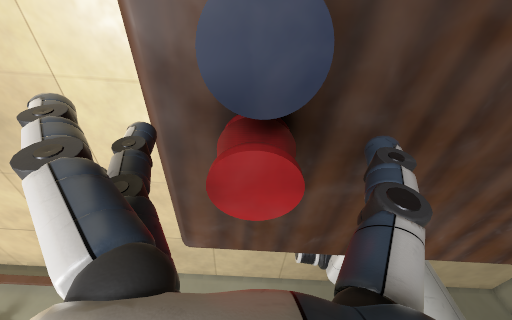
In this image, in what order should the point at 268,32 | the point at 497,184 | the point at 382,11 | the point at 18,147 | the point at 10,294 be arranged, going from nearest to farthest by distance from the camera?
the point at 268,32, the point at 382,11, the point at 497,184, the point at 18,147, the point at 10,294

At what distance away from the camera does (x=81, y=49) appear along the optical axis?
2.719 ft

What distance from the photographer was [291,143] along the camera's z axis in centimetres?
14.4

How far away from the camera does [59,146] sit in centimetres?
6.5

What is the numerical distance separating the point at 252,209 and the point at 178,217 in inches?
5.36

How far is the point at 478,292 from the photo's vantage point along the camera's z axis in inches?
80.53

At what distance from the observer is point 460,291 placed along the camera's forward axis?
204.2 cm

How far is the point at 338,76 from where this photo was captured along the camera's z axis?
0.462ft

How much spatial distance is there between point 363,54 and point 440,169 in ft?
0.440

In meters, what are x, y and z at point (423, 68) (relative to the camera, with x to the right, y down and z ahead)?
(0.108, -0.059, 0.137)

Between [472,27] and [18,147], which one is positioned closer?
[472,27]

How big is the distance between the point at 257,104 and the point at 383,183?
0.067m

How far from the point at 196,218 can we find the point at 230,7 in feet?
0.691

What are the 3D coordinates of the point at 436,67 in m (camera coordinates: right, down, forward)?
(0.116, -0.060, 0.136)

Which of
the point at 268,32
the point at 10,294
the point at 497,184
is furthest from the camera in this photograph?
the point at 10,294

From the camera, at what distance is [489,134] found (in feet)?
0.542

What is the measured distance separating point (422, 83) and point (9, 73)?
1.410 metres

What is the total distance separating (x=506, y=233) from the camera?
0.244m

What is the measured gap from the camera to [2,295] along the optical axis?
177.4cm

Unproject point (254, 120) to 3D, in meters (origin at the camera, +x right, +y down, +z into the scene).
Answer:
(-0.001, -0.026, 0.139)

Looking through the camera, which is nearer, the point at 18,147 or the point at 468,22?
the point at 468,22

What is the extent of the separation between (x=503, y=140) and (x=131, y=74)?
3.511 feet
